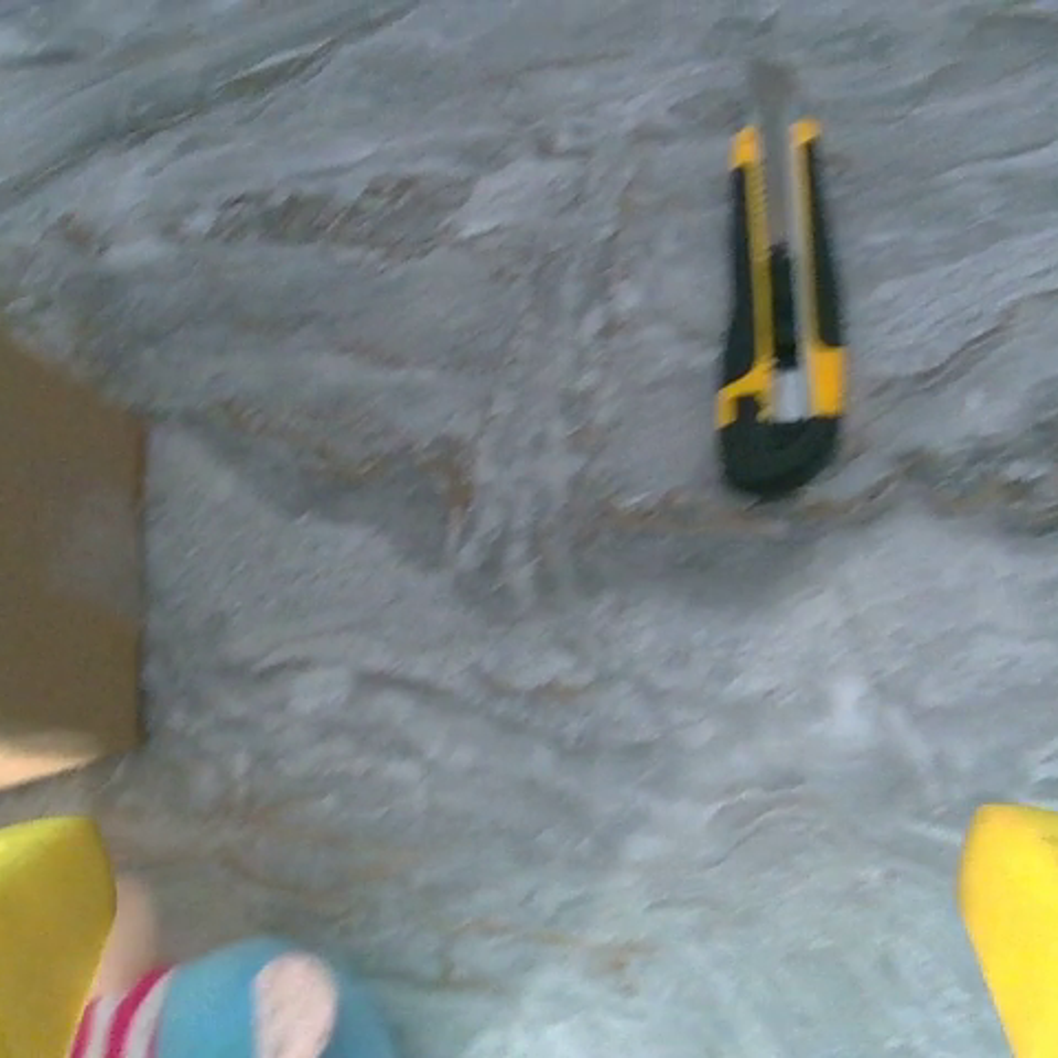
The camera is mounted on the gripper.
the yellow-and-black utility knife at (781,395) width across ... 3.4 cm
